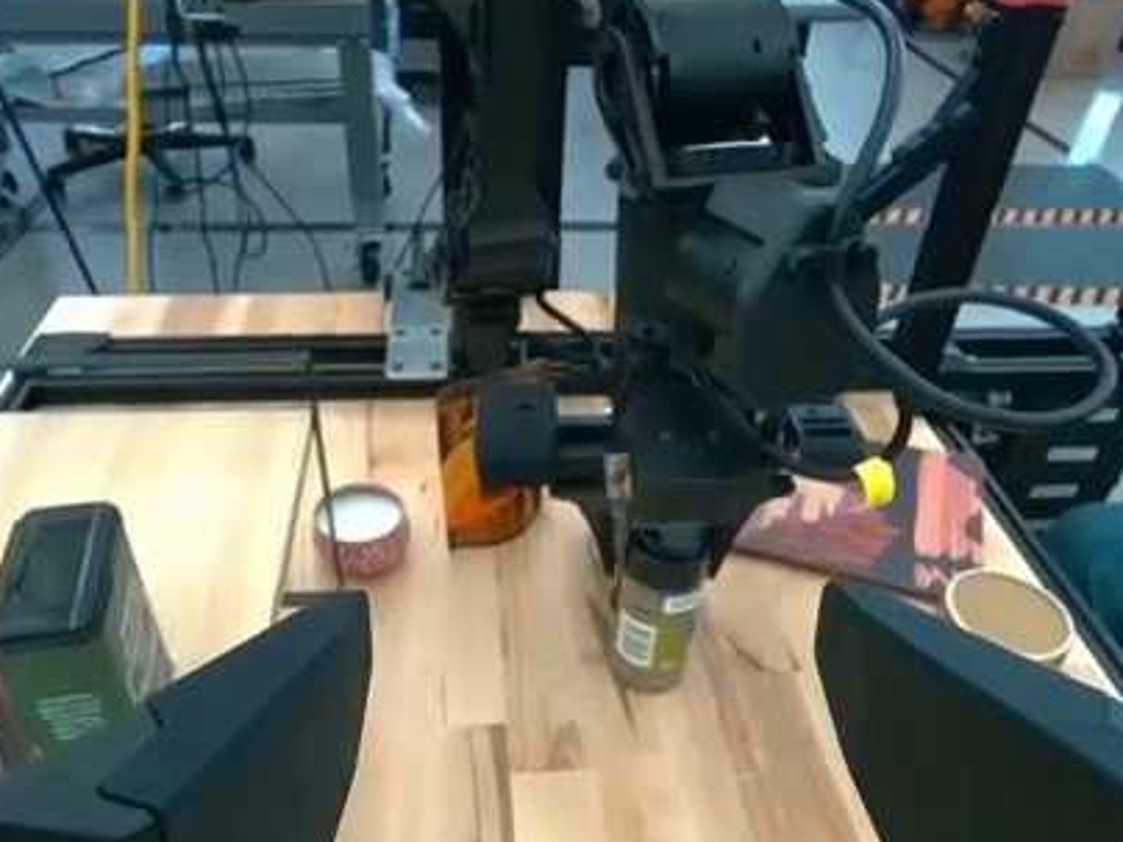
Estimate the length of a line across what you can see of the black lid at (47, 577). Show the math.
Physical size: about 3.2 cm
Endpoints: (2, 569), (109, 588)
Size in the image = sqrt((109 - 2)^2 + (588 - 569)^2) = 109 px
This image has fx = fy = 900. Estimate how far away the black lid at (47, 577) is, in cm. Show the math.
Depth = focal length * physical size / size in the image = 900 * 3.2 / 109 = 26.4 cm
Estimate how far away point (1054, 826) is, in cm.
6.7
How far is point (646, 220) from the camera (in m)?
0.366
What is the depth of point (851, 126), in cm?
335.8
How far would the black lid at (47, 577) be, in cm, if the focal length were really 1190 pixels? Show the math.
Depth = focal length * physical size / size in the image = 1190 * 3.2 / 109 = 34.9 cm
